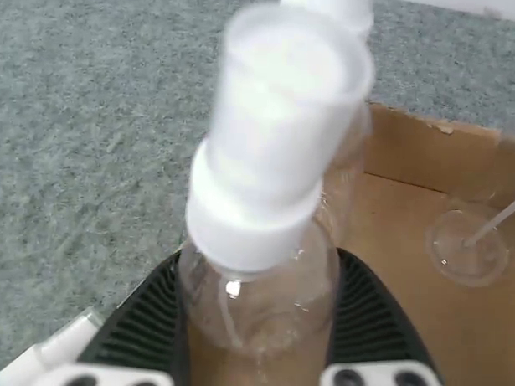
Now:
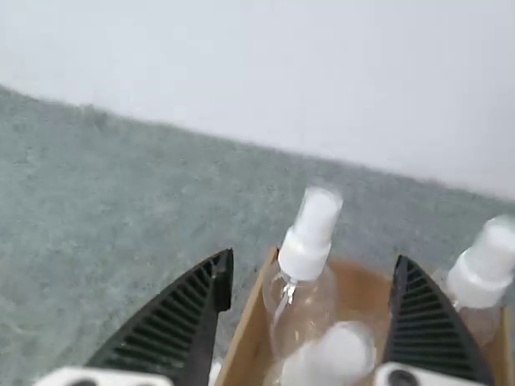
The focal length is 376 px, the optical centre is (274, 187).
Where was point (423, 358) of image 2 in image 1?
on the gripper
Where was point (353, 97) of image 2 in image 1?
out of view
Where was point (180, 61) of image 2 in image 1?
out of view
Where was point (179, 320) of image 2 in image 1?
on the gripper
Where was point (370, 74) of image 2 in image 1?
out of view
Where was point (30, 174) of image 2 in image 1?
out of view
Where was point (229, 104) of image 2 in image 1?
out of view
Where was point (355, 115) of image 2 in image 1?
out of view
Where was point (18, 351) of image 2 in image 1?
out of view
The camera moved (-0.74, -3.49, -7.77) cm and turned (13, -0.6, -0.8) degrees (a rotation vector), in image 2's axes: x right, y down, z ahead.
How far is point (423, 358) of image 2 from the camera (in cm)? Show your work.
In image 1: it moves with the camera, so can't triangulate
Estimated depth: about 8.9 cm
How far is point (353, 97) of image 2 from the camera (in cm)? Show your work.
In image 1: out of view, so can't triangulate
Estimated depth: about 48.7 cm
